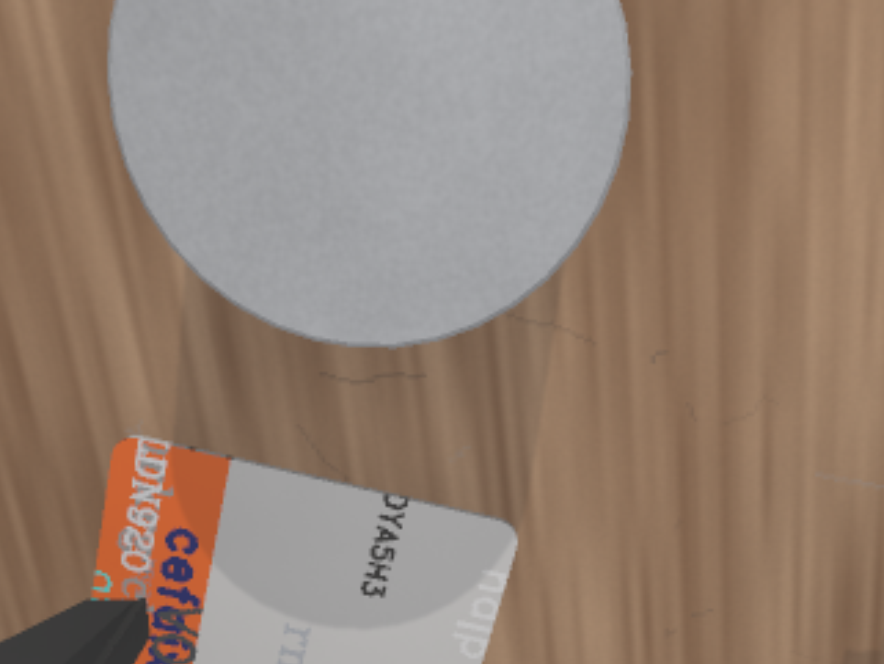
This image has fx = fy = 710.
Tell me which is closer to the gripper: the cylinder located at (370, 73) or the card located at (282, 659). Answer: the card
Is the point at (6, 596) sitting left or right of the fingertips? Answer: left
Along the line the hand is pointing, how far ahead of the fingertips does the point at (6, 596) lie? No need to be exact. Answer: around 1 centimeter
